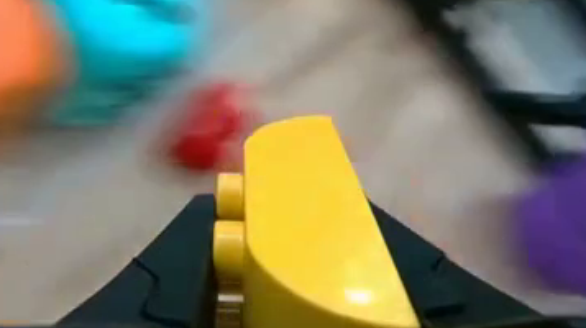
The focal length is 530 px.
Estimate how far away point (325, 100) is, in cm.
46.5
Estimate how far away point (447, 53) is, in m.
0.625
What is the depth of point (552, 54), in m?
0.792
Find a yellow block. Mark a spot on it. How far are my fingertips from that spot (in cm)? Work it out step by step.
Where the fingertips would meet: pixel (267, 214), depth ~ 11.0 cm
Yellow block: pixel (320, 264), depth ~ 6.8 cm
Ahead = object depth - fingertip depth = 6.8 - 11.0 = -4.2 cm
Right of the fingertips ~ 0.3 cm
Down from the fingertips ~ -0.1 cm
Distance = sqrt(ahead**2 + right**2 + down**2) = sqrt((-4.2)**2 + 0.3**2 + (-0.1)**2) = 4.2 cm
